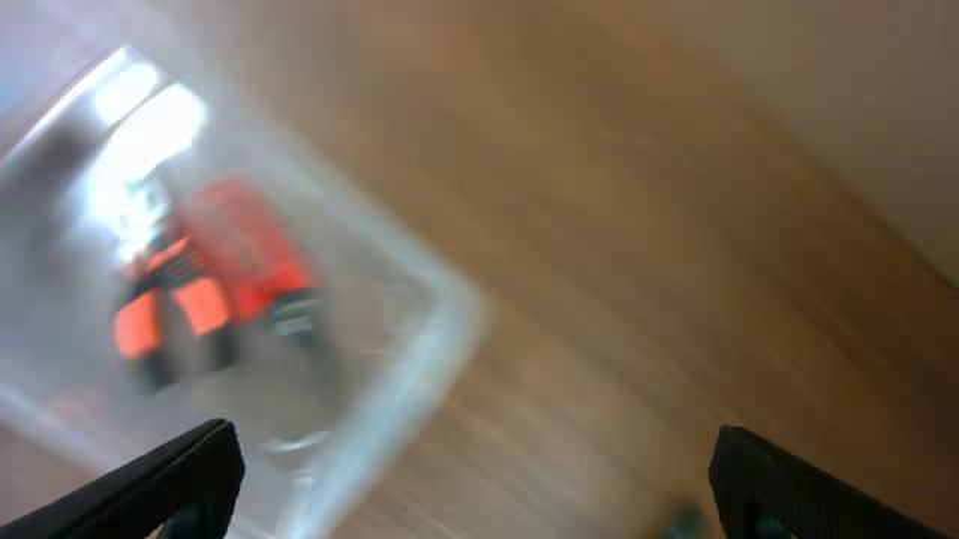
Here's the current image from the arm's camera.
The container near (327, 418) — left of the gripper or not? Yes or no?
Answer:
Yes
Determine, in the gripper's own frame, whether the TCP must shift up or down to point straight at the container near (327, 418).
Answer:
down
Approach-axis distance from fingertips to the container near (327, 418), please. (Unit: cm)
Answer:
20.8
